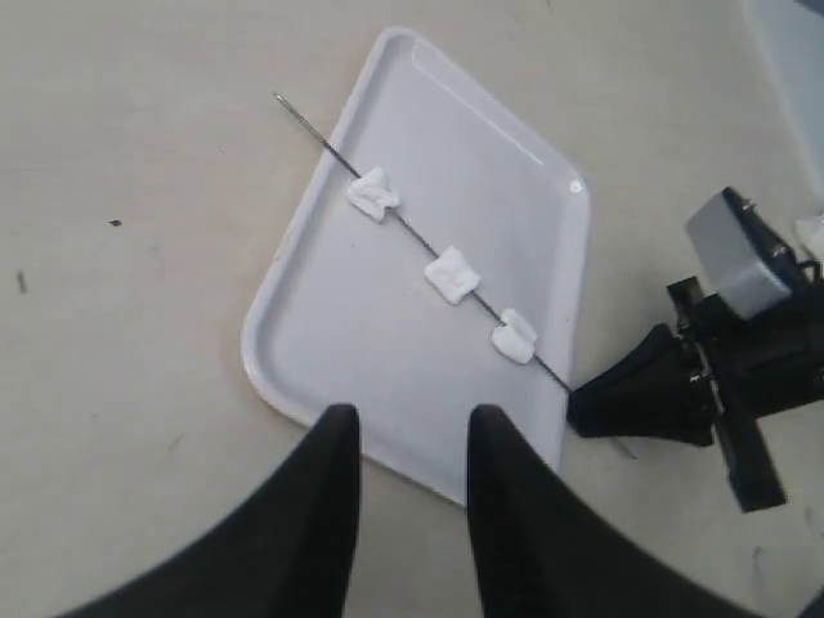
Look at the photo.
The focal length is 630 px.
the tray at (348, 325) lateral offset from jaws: left: 32 mm
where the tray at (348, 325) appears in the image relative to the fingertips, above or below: above
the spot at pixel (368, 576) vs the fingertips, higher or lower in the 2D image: lower
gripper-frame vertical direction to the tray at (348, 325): down
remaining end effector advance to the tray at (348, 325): 182 mm
